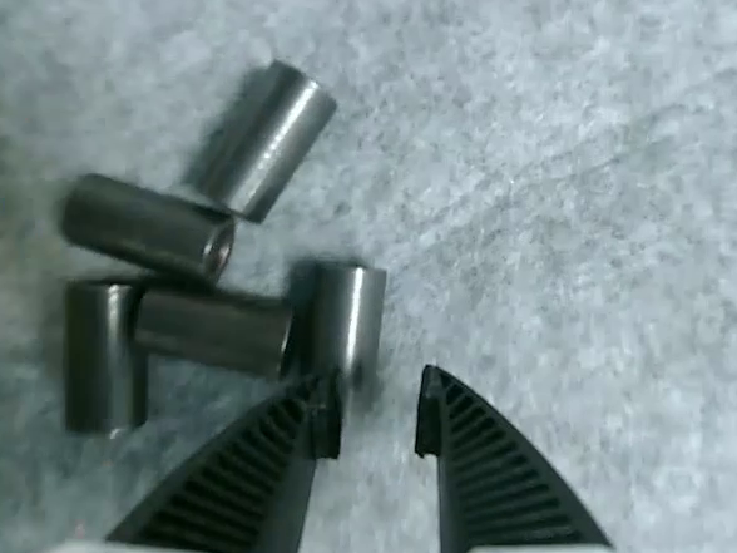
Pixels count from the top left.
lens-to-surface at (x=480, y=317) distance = 13.9 centimeters
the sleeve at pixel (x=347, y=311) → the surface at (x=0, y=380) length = 9.2 centimeters
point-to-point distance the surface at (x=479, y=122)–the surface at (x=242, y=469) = 9.6 centimeters
